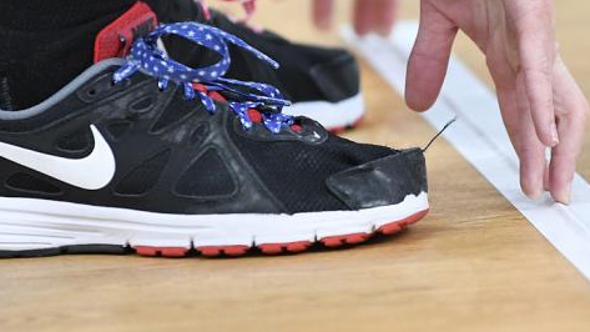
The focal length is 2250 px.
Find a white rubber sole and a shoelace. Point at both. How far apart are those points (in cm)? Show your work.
White rubber sole: pixel (112, 224), depth ≈ 117.0 cm
Shoelace: pixel (208, 75), depth ≈ 119.5 cm
Offset across the image ≈ 9.1 cm
Depth offset = 119.5 - 117.0 = 2.5 cm
Distance = sqrt(offset across the image^2 + depth offset^2) = sqrt(9.1^2 + 2.5^2) = 9.4 cm
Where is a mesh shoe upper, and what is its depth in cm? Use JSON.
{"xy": [139, 140], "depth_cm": 116.6}
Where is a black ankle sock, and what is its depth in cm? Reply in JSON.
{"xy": [40, 20], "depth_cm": 115.9}
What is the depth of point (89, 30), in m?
1.167
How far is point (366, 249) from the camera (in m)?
1.172
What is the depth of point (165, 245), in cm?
116.9
